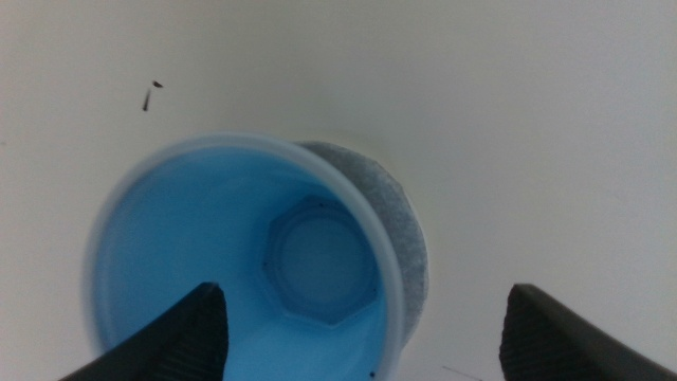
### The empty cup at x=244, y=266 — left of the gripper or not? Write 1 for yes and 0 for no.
1

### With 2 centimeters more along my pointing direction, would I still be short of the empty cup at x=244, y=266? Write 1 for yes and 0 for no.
1

